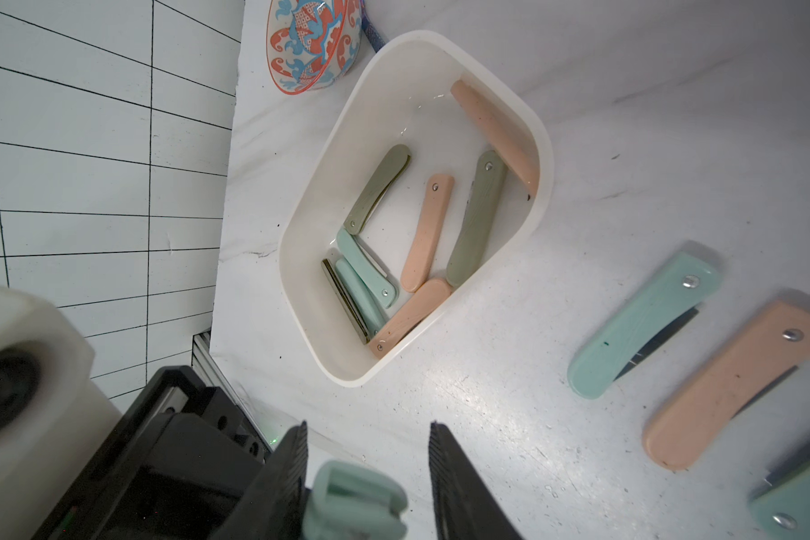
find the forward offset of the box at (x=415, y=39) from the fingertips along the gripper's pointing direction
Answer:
Around 178 mm
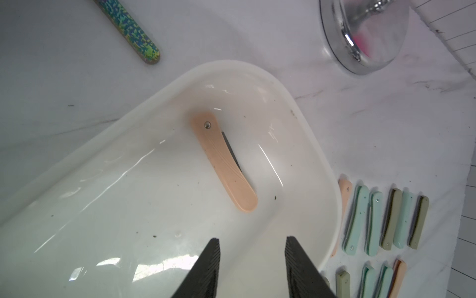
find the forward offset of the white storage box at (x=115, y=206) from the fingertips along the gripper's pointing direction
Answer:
Around 31 mm
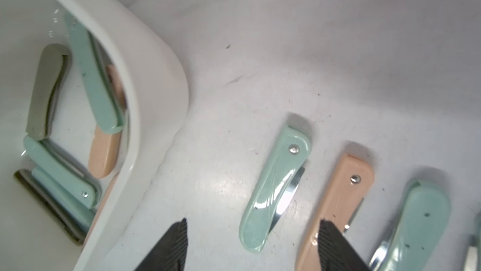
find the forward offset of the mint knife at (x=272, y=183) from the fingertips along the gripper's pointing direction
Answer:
Around 55 mm
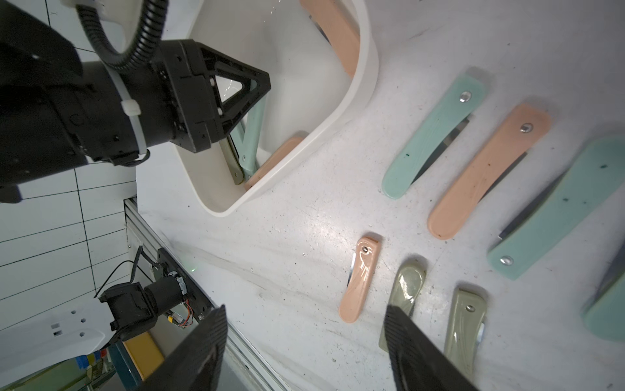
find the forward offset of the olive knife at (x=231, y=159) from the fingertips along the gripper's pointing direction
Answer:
Around 224 mm
